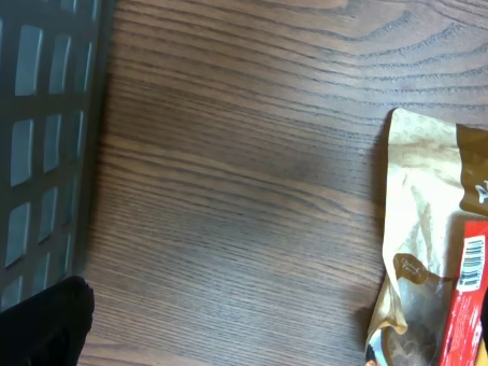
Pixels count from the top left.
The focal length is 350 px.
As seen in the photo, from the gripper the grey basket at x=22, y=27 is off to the left.
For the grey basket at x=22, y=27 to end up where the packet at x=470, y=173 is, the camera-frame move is 22 centimetres to the right, 6 centimetres down and 7 centimetres forward.
